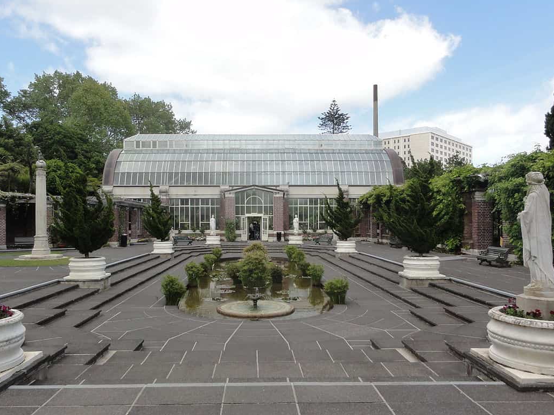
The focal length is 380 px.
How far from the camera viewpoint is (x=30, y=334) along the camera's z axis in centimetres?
578

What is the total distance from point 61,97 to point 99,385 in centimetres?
5634

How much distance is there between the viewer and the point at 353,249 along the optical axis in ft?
69.1

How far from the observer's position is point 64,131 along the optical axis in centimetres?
4008

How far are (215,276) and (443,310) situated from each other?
9202 millimetres

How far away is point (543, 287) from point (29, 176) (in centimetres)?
3507

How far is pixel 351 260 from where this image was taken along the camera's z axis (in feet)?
61.5

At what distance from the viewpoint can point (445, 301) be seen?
344 inches

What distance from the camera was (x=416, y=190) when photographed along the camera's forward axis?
11.1 meters

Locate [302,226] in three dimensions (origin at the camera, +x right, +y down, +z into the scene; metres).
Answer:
(2.42, 1.86, 37.10)

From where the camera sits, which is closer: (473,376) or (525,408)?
(525,408)

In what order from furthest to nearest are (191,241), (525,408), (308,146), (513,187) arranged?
(308,146) → (191,241) → (513,187) → (525,408)

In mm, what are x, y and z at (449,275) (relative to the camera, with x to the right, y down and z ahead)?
(5126, 2039, 11623)

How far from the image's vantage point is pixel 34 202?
84.3 feet

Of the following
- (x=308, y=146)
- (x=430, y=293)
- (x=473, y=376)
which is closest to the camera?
(x=473, y=376)

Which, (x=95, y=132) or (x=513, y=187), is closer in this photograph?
(x=513, y=187)

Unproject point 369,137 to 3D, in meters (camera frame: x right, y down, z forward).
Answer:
(10.77, -8.22, 45.93)

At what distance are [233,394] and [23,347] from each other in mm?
3287

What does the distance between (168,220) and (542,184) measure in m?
18.5

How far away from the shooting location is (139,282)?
484 inches

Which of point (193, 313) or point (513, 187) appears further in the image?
point (513, 187)

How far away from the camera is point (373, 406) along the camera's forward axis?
3411 mm

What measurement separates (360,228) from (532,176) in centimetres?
2931
